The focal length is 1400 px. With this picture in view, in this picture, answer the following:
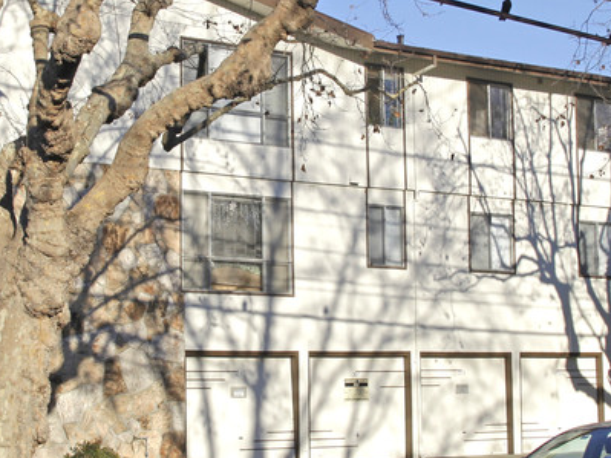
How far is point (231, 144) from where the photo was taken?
27.0 meters

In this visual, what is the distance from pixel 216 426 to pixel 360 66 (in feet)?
26.5

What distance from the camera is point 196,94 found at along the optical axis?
14087mm

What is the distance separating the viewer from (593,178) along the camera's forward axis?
109 feet

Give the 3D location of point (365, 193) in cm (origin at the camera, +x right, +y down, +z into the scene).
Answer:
(121, -73, 2900)

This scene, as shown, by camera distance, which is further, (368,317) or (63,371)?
(368,317)

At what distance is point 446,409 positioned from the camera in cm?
3060

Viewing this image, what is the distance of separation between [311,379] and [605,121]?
1043cm

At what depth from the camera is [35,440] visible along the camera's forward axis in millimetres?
14155

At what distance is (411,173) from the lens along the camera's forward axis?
29.8 m

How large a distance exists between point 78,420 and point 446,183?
10281mm

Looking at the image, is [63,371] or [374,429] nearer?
[63,371]

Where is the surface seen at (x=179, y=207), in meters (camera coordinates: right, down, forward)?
(-2.35, -0.40, 26.17)

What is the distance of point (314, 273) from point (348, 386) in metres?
2.56

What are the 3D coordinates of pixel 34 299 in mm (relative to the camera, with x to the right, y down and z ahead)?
(-2704, 703, 13876)

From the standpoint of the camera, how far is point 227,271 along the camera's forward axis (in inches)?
1060

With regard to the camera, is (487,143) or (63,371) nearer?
(63,371)

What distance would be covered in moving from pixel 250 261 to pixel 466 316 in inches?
232

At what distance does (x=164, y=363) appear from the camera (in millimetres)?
25617

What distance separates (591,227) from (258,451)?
416 inches

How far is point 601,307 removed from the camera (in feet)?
110
